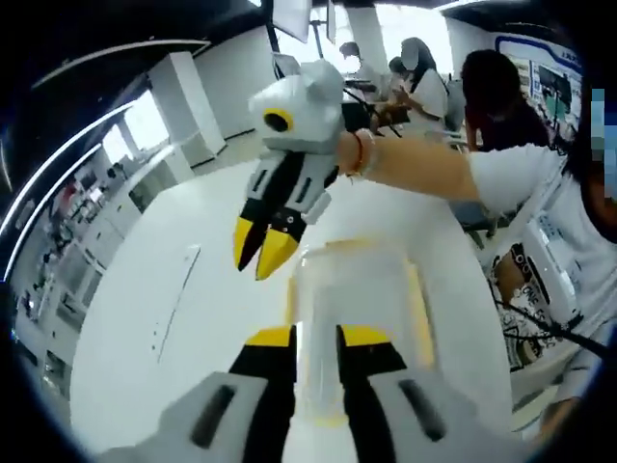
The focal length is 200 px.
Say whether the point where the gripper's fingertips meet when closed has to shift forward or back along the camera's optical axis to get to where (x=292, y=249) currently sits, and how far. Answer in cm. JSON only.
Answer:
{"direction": "forward", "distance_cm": 5.4}

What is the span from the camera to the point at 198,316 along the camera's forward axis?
0.30 meters

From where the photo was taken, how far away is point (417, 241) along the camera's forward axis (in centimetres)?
31.2

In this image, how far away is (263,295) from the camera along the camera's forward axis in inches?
12.16

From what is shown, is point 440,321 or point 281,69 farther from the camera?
point 281,69

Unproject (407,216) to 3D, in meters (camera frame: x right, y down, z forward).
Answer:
(0.179, -0.027, 0.360)

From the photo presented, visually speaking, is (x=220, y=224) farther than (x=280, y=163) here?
Yes

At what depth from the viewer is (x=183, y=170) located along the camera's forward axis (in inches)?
97.47

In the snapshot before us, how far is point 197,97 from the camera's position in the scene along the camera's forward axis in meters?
3.01

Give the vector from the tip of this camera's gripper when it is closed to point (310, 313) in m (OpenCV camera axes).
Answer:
(-0.001, 0.066, 0.147)

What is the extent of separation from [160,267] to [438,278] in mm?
614

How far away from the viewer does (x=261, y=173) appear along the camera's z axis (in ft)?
0.67

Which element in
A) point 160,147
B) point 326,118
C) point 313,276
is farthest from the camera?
point 160,147

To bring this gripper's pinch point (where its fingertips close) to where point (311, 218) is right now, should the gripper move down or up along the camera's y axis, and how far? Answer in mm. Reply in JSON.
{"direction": "up", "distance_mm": 61}

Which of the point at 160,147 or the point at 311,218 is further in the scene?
the point at 160,147

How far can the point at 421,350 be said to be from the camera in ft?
0.63

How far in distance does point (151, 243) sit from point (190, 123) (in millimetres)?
3886

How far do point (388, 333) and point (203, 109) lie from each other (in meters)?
4.72

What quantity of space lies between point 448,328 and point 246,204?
0.29 m

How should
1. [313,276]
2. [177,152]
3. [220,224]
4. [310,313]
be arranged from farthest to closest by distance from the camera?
[177,152]
[220,224]
[313,276]
[310,313]

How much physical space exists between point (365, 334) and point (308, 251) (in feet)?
0.87

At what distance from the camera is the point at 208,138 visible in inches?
137.60

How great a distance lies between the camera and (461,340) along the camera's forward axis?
0.594 feet

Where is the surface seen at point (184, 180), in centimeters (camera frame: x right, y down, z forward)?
(-188.8, -72.7, 249.0)

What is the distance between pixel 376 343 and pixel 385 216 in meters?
0.32

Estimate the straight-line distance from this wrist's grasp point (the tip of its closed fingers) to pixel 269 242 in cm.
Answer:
7.5

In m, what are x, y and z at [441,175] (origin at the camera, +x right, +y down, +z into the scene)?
(0.196, -0.085, 0.261)
